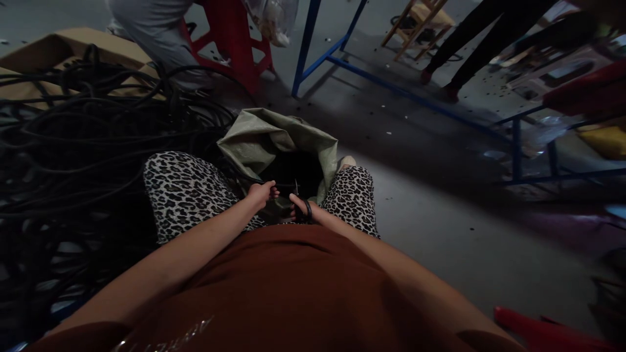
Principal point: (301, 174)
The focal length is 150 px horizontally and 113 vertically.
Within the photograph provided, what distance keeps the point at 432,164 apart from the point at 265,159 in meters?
1.17

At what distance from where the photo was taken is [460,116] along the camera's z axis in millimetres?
1304

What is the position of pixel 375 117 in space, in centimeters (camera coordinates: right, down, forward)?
(53.4, -55.3, 112.1)

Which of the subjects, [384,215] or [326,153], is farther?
[384,215]

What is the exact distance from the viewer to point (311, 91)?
109.2 cm

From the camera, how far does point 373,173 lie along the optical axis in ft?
3.21

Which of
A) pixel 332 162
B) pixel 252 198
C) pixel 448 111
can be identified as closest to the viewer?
pixel 252 198

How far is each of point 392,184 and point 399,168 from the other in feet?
0.52

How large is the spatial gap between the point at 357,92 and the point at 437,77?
788 millimetres

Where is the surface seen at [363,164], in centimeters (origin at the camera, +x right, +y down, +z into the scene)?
(38.6, -8.9, 98.0)

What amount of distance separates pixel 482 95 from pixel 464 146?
0.87 m

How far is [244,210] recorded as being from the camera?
1.083ft

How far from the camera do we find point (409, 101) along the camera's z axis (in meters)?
1.25

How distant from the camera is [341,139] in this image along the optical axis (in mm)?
1008

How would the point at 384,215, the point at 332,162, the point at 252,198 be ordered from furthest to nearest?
the point at 384,215, the point at 332,162, the point at 252,198

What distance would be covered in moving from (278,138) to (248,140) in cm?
10.2

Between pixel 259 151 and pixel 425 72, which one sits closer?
pixel 259 151

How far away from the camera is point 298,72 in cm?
85.5

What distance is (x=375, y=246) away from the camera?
0.894ft

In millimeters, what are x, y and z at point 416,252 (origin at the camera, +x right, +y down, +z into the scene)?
(633, 575, 857)

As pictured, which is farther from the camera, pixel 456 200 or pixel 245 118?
pixel 456 200

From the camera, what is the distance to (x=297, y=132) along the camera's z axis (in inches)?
21.94

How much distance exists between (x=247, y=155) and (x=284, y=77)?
3.218 ft
